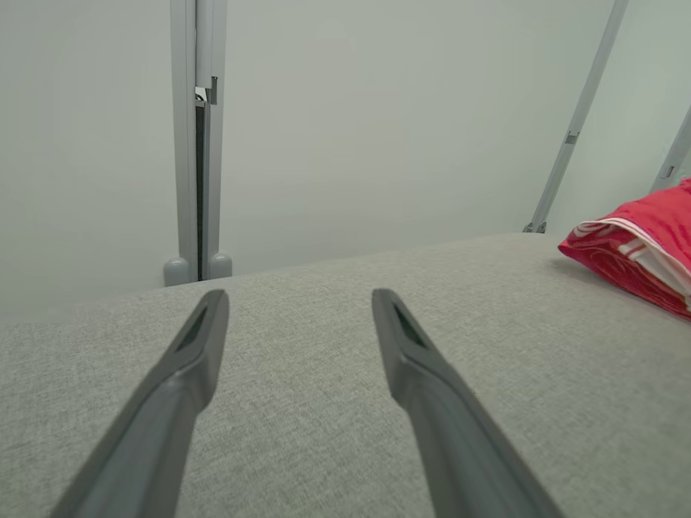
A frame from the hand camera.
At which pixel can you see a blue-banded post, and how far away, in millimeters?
I can't find the blue-banded post in this picture.
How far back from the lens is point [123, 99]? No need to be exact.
429 millimetres
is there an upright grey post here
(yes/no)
yes
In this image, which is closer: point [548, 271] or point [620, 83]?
point [548, 271]
